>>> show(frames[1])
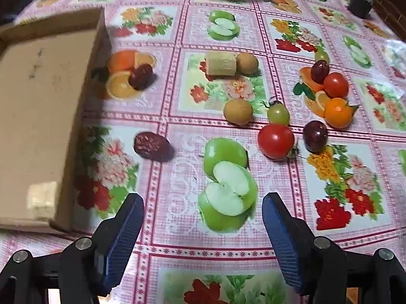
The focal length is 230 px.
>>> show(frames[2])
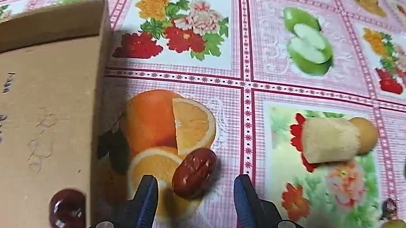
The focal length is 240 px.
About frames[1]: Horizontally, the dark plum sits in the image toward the right.
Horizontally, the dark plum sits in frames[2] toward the left.
